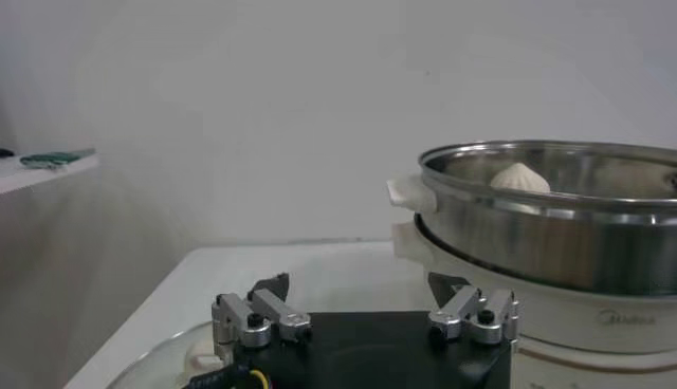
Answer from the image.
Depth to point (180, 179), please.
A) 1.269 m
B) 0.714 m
B
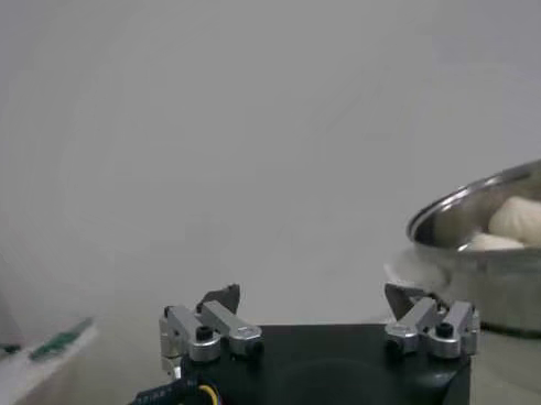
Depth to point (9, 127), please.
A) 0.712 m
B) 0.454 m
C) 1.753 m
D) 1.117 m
A
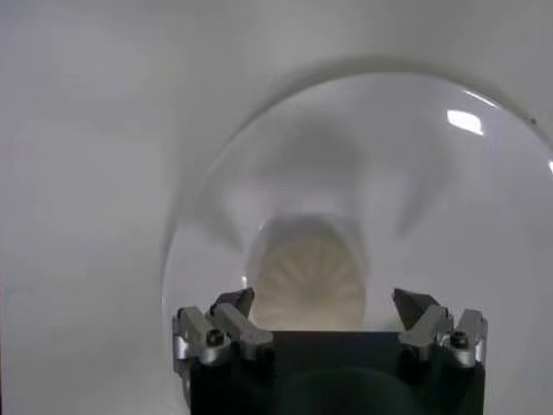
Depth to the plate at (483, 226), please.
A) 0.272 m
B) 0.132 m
A
